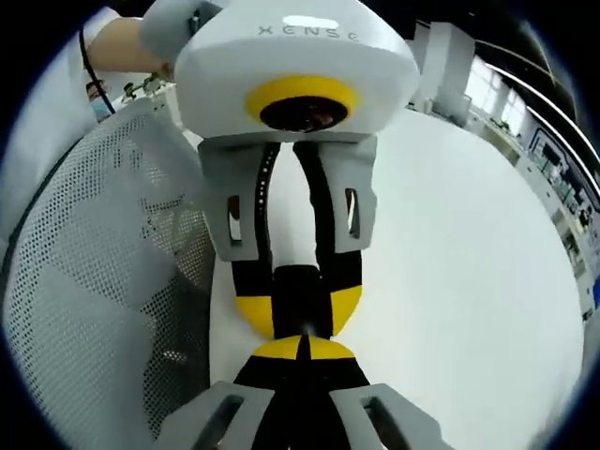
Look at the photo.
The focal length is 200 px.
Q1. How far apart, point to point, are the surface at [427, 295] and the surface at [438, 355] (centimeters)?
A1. 6.3

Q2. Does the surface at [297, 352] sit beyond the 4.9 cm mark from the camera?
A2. Yes.

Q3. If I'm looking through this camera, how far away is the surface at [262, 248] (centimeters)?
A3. 11.4

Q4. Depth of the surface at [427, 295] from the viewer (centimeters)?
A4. 16.3

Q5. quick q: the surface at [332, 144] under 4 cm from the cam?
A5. No.

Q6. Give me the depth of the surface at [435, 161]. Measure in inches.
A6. 12.5

